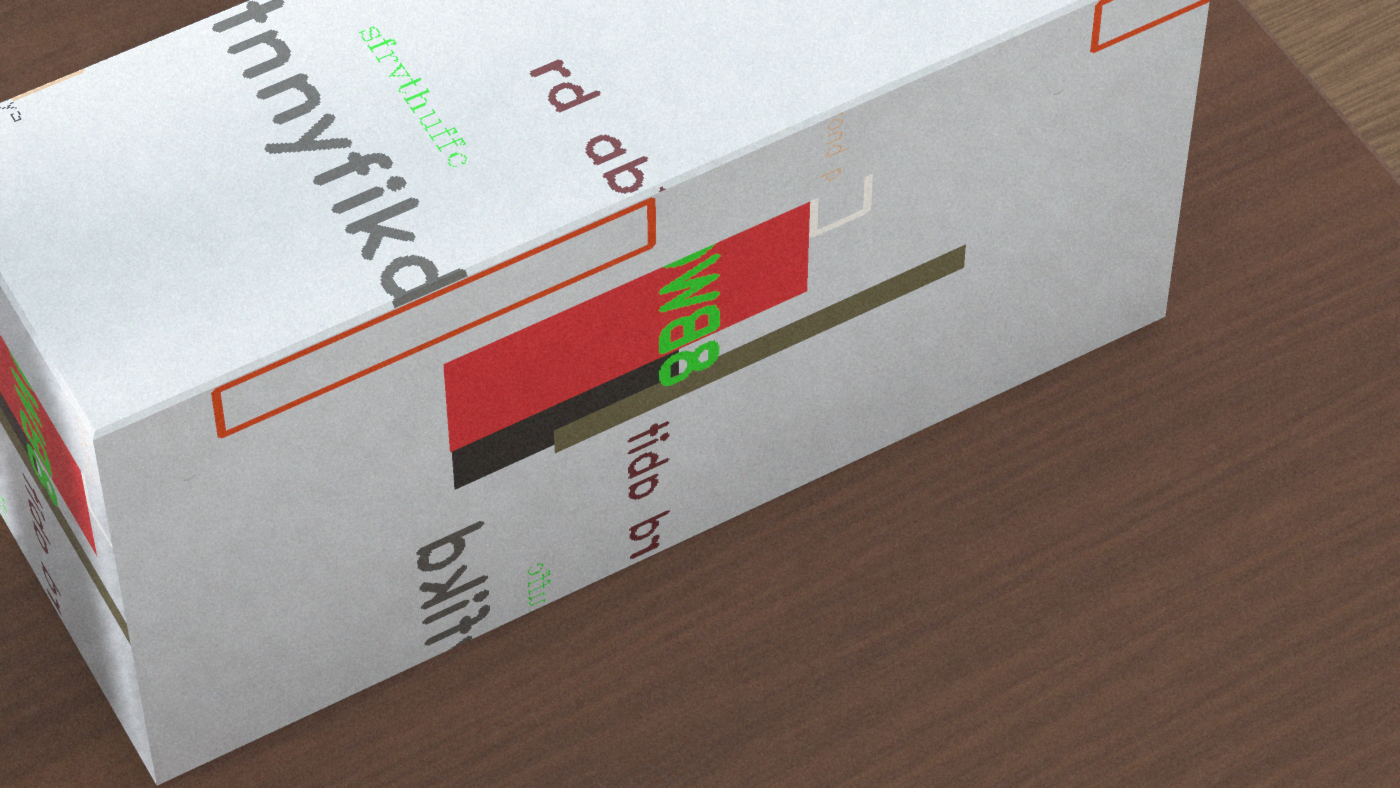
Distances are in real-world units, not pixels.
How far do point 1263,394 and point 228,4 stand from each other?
0.19 m

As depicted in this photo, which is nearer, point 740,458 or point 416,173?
point 416,173

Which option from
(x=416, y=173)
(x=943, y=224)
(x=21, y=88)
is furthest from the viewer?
(x=21, y=88)

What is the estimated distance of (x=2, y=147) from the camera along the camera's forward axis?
0.63m

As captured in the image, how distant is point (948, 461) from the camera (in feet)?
2.31

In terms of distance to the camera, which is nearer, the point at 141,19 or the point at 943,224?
the point at 943,224

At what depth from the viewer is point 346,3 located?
64.2cm

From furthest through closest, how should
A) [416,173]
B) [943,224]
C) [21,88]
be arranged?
1. [21,88]
2. [943,224]
3. [416,173]

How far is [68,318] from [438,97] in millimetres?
63

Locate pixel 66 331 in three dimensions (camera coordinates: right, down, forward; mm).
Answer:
(-86, -9, 606)

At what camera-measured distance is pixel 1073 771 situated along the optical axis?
0.67 meters

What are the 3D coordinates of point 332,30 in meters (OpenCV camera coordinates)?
(-0.053, -0.052, 0.638)

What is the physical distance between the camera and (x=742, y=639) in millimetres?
684

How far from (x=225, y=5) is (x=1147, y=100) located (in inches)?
6.91

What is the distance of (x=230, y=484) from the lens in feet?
2.04

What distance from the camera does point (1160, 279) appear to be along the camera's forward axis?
0.71 m

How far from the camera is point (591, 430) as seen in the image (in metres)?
0.66

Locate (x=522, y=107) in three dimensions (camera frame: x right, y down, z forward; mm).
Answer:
(-25, -41, 630)

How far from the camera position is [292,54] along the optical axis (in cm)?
63.6

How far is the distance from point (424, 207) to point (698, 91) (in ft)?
0.14

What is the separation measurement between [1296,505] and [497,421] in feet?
0.45

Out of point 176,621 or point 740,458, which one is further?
point 740,458

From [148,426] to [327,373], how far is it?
2.7 cm
